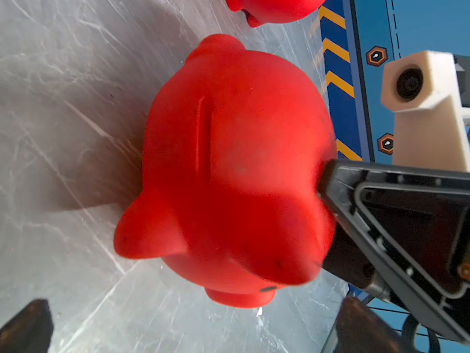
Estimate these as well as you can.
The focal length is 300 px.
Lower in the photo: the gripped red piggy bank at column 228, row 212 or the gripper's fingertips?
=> The gripper's fingertips are lower in the photo.
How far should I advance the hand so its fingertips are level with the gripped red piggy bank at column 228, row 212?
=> Still 0.03 m.
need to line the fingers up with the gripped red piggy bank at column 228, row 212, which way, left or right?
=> My answer: right.
